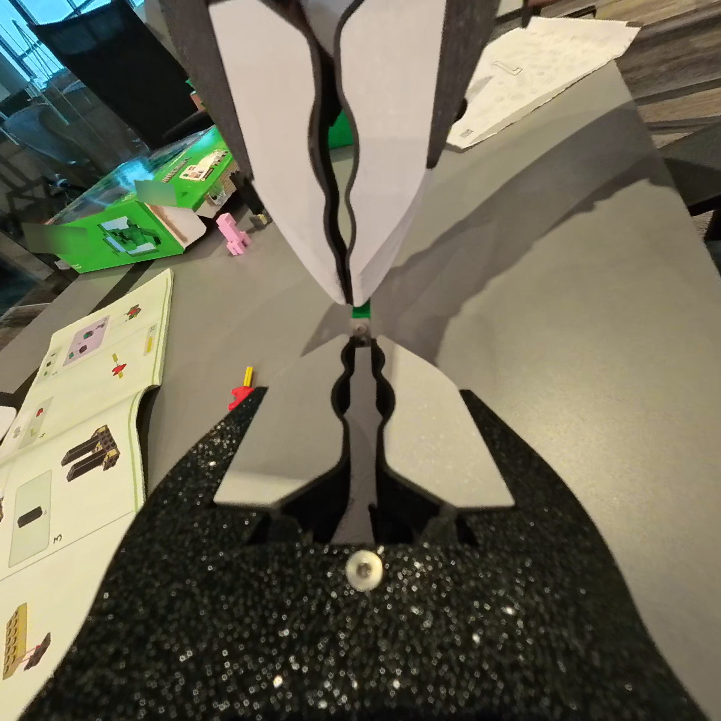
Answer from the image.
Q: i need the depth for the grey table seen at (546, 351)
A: about 0.169 m
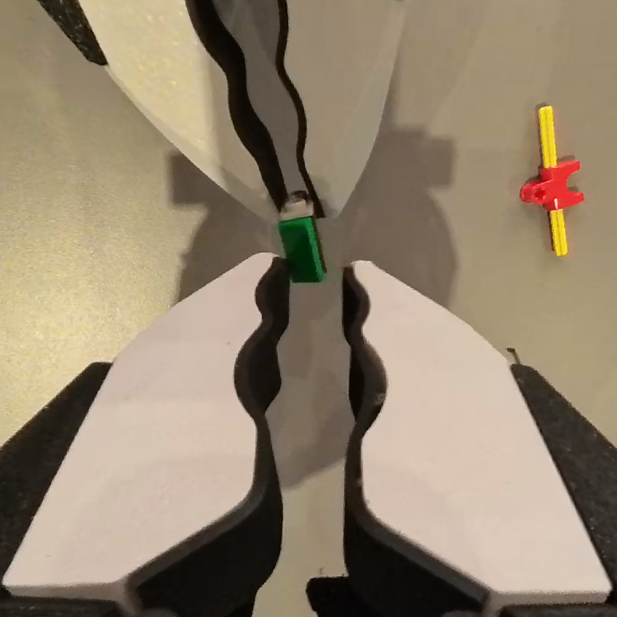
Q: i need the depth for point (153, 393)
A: about 0.089 m
